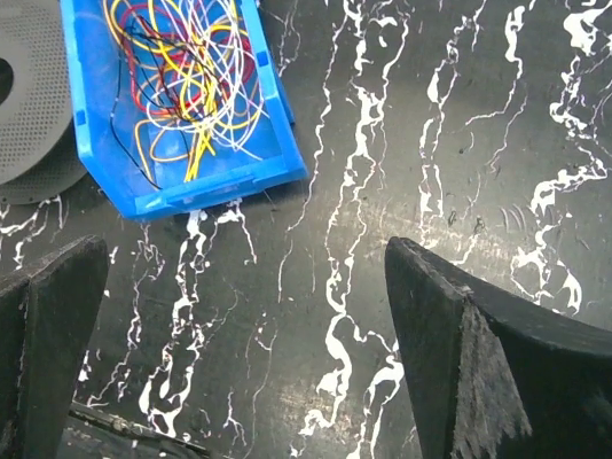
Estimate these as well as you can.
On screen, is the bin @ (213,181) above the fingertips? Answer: Yes
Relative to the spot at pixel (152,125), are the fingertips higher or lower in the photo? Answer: Lower
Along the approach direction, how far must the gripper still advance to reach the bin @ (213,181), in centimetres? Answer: 17.5 cm
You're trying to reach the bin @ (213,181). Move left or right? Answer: Left
